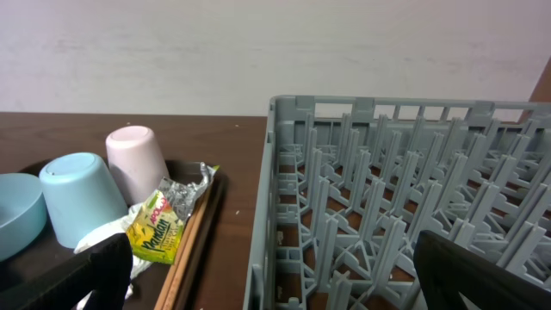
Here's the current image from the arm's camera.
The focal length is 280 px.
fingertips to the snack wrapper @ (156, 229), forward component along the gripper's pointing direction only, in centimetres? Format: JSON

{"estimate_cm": 16.5}

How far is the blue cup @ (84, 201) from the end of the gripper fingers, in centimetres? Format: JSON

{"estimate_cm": 26.7}

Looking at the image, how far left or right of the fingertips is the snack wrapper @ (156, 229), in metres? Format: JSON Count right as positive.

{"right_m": -0.126}

